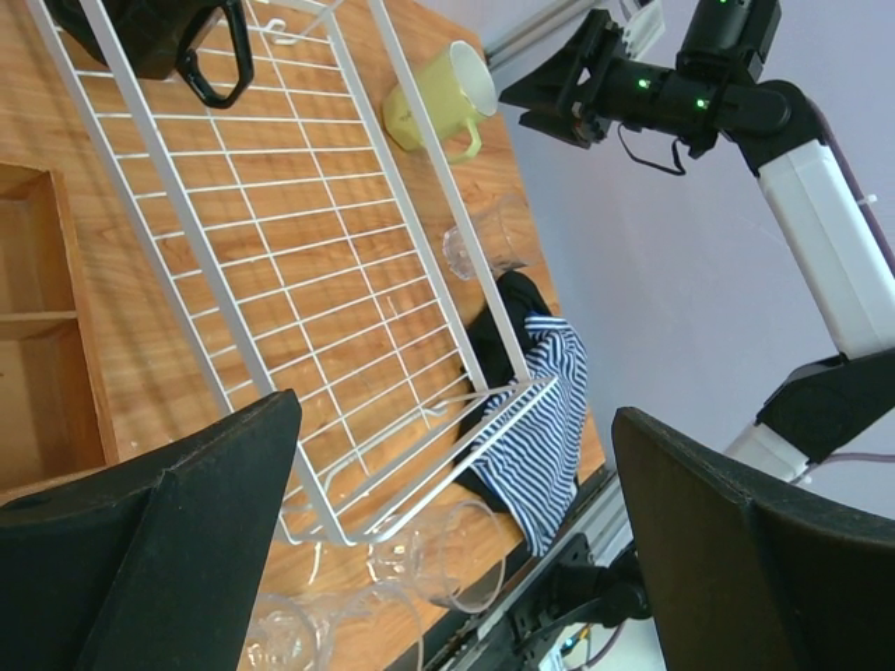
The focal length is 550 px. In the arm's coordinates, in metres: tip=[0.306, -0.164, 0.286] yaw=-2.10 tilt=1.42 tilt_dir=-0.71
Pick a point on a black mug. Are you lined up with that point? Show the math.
Black mug: at (160, 31)
Going straight down, the gripper lands at: (96, 504)
Error right in the picture ≈ -0.072 m, ignoring height (the point only appears right of the landing spot because of the viewpoint)
Error up in the picture ≈ 0.248 m
Picture right, in the arm's axes = (cos(yaw), sin(yaw)) = (cos(-2.10), sin(-2.10)) = (-0.505, -0.863)
Picture up, in the arm's axes = (-sin(yaw), cos(yaw)) = (0.863, -0.505)
Move = error right × picture right + error up × picture up = -0.072 × (-0.505, -0.863) + 0.248 × (0.863, -0.505) = (0.250, -0.063) m
Target = tip + move = (0.306, -0.164) + (0.250, -0.063) = (0.556, -0.227) m
Length of the move = √(0.250² + (-0.063)²) = 0.258 m
Lined up (within 0.02 m)? 0.258 ≥ 0.02, so no
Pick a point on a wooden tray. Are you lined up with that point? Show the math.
Wooden tray: at (53, 411)
Going straight down, the gripper lands at: (96, 504)
Error right in the picture ≈ -0.037 m
Error up in the picture ≈ 0.046 m
Picture right, in the arm's axes = (cos(yaw), sin(yaw)) = (cos(-2.10), sin(-2.10)) = (-0.505, -0.863)
Picture up, in the arm's axes = (-sin(yaw), cos(yaw)) = (0.863, -0.505)
Move = error right × picture right + error up × picture up = -0.037 × (-0.505, -0.863) + 0.046 × (0.863, -0.505) = (0.058, 0.009) m
Target = tip + move = (0.306, -0.164) + (0.058, 0.009) = (0.364, -0.155) m
Length of the move = √(0.058² + 0.009²) = 0.059 m
Lined up (within 0.02 m)? 0.059 ≥ 0.02, so no
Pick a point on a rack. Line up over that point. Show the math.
Rack: at (269, 203)
Going straight down, the gripper lands at: (96, 504)
Error right in the picture ≈ 0.059 m
Error up in the picture ≈ 0.259 m
Picture right, in the arm's axes = (cos(yaw), sin(yaw)) = (cos(-2.10), sin(-2.10)) = (-0.505, -0.863)
Picture up, in the arm's axes = (-sin(yaw), cos(yaw)) = (0.863, -0.505)
Move = error right × picture right + error up × picture up = 0.059 × (-0.505, -0.863) + 0.259 × (0.863, -0.505) = (0.194, -0.182) m
Target = tip + move = (0.306, -0.164) + (0.194, -0.182) = (0.500, -0.346) m
Length of the move = √(0.194² + (-0.182)²) = 0.266 m
Lined up already (within 0.02 m)? 0.266 ≥ 0.02, so no
